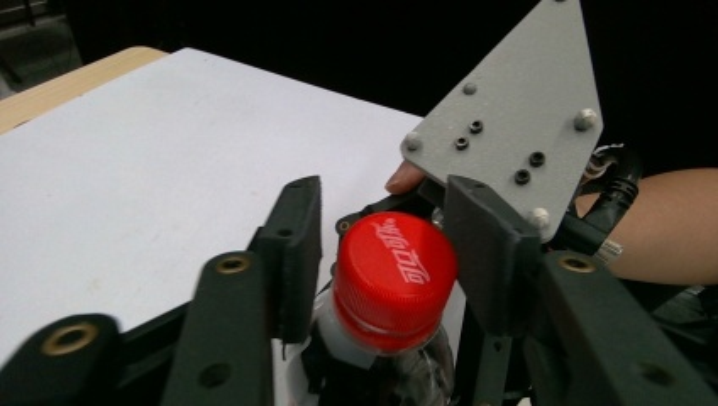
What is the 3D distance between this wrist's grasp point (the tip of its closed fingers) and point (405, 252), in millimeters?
22

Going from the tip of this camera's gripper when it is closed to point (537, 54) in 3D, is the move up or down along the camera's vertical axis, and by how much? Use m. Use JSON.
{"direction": "up", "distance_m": 0.060}

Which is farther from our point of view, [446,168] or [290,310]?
[446,168]

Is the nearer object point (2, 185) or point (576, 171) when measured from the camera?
point (576, 171)

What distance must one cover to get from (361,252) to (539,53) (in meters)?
0.111

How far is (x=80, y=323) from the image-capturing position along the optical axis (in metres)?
0.060

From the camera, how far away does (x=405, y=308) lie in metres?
0.083

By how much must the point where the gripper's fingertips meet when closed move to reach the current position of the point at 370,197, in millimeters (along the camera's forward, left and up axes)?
(294, -2, 9)

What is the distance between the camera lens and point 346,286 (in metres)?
0.088

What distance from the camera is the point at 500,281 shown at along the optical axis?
83mm

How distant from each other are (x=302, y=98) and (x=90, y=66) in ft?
0.993

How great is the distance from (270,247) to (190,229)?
0.951ft

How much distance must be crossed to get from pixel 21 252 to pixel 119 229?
6.9cm

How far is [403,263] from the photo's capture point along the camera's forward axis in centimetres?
9.0

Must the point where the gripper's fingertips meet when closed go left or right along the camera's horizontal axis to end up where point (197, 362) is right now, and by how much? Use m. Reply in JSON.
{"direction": "left", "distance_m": 0.032}

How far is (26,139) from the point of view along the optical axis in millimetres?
382

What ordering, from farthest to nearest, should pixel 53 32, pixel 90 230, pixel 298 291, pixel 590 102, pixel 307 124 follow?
pixel 53 32 > pixel 307 124 > pixel 90 230 > pixel 590 102 > pixel 298 291

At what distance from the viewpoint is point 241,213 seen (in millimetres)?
358

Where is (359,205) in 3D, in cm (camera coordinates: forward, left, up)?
(39.4, -0.1, -0.2)

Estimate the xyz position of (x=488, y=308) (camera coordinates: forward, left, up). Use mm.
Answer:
(87, -31, -25)

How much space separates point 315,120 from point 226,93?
0.432 ft

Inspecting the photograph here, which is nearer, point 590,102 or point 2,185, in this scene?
point 590,102

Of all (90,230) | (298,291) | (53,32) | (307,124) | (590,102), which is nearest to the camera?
(298,291)

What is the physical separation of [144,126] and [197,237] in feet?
0.618

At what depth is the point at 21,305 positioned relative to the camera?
0.868 feet

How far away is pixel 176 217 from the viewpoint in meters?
0.343

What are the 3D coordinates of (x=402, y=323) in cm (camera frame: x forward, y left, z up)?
(8.4, -1.0, -2.8)
